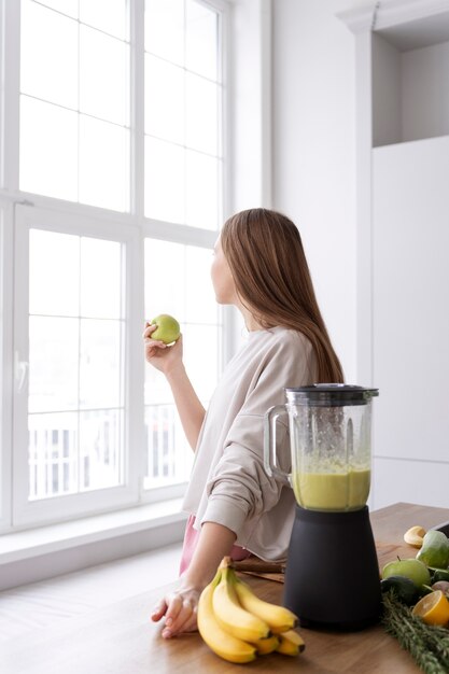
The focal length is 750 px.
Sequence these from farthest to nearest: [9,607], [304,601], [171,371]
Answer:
[9,607]
[171,371]
[304,601]

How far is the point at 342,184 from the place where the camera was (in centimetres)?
379

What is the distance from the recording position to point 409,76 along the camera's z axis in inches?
148

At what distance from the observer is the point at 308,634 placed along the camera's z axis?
1002 mm

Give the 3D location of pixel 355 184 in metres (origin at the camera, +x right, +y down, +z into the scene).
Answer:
(0.63, -0.74, 3.63)

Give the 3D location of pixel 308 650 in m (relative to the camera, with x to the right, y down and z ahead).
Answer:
(0.11, 0.40, 0.95)

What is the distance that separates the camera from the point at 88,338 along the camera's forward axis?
3.36m

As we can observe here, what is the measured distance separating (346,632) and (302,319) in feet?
1.92

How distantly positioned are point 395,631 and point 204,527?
0.32 m

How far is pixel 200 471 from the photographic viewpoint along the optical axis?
1444 mm

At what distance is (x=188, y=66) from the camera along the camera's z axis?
4020 mm

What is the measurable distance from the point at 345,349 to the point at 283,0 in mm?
1916

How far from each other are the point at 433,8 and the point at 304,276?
2420mm

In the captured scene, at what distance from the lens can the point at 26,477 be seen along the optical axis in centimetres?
303

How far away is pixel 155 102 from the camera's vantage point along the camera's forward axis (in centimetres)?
379

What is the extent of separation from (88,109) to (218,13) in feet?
3.94

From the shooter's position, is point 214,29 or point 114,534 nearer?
point 114,534

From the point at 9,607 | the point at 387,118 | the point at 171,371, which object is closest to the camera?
the point at 171,371

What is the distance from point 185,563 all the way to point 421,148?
242cm

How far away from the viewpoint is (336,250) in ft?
12.5

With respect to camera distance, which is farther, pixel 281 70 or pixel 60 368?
pixel 281 70

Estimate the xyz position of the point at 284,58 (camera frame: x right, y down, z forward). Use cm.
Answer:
(33, -150, 406)
